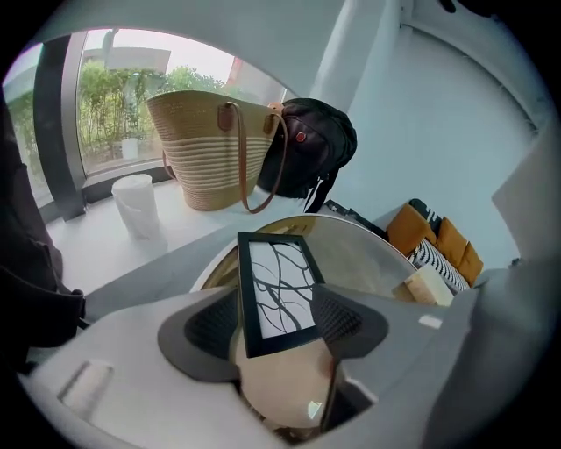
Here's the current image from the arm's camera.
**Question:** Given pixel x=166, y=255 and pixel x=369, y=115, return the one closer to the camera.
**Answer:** pixel x=166, y=255

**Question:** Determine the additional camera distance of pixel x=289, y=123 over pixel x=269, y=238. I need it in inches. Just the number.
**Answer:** 7.4

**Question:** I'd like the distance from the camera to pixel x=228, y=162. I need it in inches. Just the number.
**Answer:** 10.1

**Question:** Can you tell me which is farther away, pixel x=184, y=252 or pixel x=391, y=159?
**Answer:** pixel x=391, y=159

